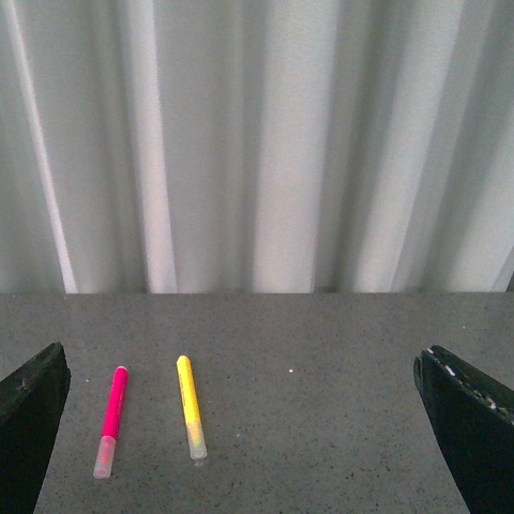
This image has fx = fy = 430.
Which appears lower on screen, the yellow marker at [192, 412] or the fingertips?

the yellow marker at [192, 412]

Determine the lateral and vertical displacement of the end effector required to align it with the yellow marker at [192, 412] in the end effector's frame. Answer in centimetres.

left: 1.8 cm, then down: 28.5 cm

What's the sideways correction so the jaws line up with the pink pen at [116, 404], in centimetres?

left: 9.9 cm

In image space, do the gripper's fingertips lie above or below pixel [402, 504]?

above

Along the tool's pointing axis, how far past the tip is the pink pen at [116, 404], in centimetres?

roughly 23.8 cm

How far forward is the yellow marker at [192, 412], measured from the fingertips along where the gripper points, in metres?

roughly 0.226 m

